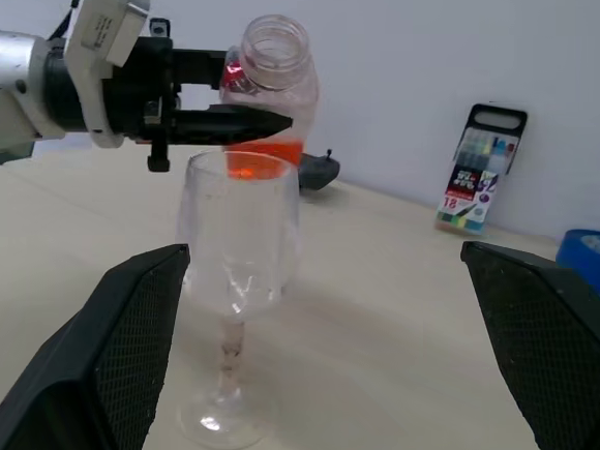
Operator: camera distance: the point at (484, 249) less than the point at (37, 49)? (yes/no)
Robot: Yes
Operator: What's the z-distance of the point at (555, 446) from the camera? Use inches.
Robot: ~2.8 in
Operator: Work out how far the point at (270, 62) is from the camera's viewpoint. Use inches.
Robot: ~9.6 in
